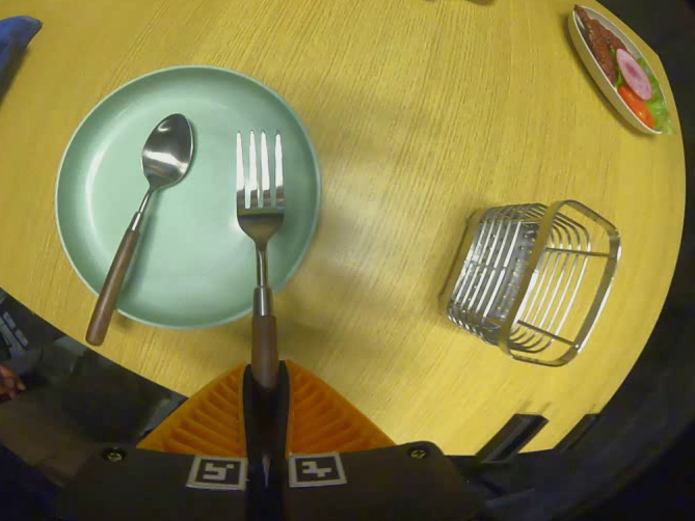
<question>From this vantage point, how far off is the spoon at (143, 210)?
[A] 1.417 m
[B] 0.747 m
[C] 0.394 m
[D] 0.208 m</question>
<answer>D</answer>
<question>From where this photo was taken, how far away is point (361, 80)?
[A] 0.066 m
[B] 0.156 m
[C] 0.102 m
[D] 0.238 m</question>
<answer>D</answer>
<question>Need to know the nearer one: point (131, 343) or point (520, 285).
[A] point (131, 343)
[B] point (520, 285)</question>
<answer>B</answer>
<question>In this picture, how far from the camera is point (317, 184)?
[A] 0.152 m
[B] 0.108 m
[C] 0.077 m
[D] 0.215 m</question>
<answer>D</answer>
